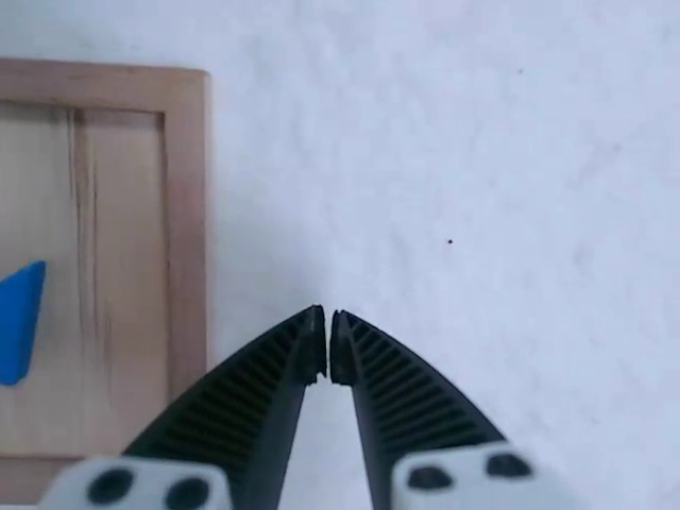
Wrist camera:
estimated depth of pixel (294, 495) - 0.15 metres.
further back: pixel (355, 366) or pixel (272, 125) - Pixel (272, 125).
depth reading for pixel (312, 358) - 0.12 metres.
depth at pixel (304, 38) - 0.12 metres.
